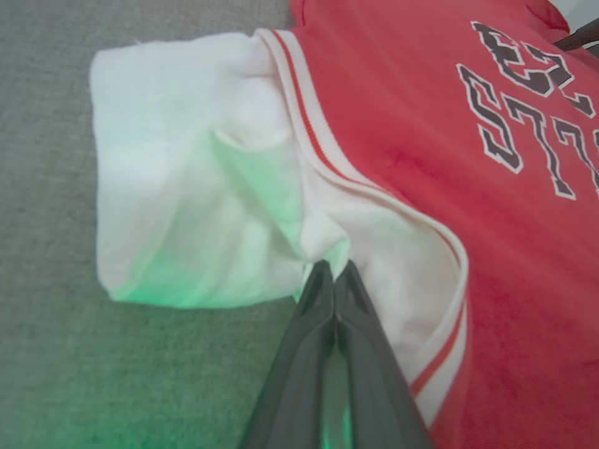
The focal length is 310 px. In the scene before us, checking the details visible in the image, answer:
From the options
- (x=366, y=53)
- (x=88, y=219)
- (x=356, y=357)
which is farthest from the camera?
(x=366, y=53)

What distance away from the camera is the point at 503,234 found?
0.396 feet

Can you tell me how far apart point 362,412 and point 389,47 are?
0.532 feet

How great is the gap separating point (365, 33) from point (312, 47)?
0.124 ft

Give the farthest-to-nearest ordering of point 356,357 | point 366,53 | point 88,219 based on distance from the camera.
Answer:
1. point 366,53
2. point 88,219
3. point 356,357

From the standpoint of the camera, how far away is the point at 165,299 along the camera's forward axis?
0.08 metres

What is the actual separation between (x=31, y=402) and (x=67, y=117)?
0.251 feet

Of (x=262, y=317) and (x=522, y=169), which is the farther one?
(x=522, y=169)

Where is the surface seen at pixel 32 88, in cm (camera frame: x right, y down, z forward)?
(-8.2, -4.2, 9.8)

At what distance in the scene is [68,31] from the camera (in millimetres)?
108

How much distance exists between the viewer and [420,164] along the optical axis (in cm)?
12.3

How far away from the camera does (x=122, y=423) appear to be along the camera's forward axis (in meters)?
0.07

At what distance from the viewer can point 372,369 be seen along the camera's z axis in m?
0.06

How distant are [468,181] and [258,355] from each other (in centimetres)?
10.8

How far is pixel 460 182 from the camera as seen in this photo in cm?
12.3

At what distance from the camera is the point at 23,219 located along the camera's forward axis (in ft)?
0.28

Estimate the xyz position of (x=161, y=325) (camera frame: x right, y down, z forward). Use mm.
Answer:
(-34, 25, 82)

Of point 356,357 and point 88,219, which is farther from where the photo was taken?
point 88,219

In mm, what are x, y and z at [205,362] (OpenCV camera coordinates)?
(-23, 35, 80)

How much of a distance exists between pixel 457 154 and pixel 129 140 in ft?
0.41

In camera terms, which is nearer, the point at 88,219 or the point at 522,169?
the point at 88,219

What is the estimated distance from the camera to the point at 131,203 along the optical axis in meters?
0.09
